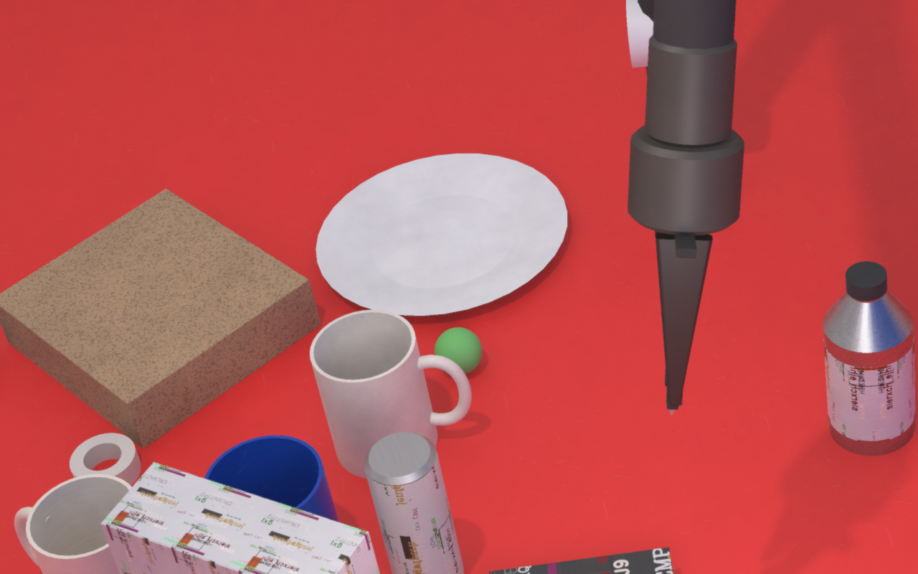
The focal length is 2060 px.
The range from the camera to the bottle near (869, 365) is one hundred fifty-two centimetres.
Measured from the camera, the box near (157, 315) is one hundred seventy-six centimetres away.
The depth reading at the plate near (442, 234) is one hundred eighty-seven centimetres.
